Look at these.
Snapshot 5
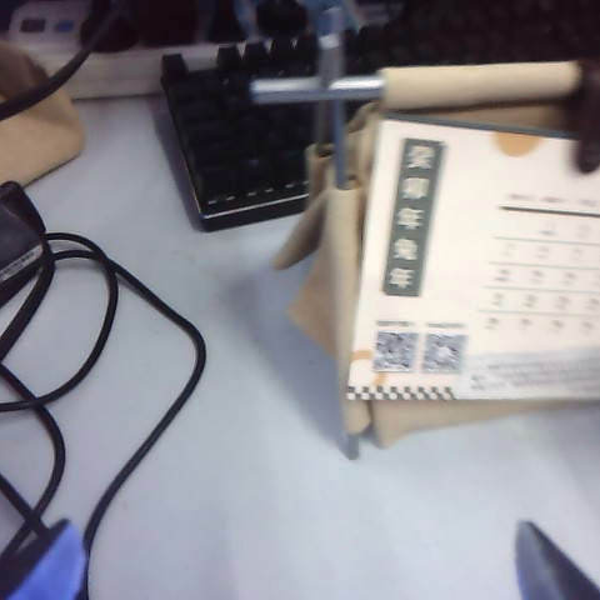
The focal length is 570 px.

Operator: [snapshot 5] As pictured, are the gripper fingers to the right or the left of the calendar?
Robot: left
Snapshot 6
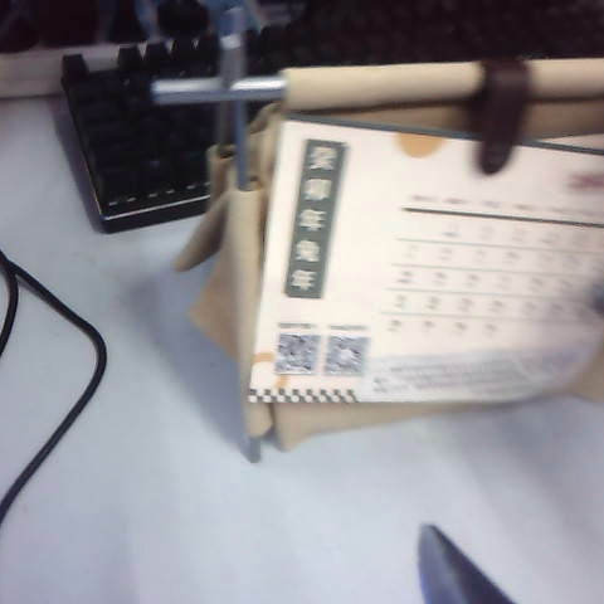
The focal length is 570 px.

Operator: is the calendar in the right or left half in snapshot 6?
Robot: right
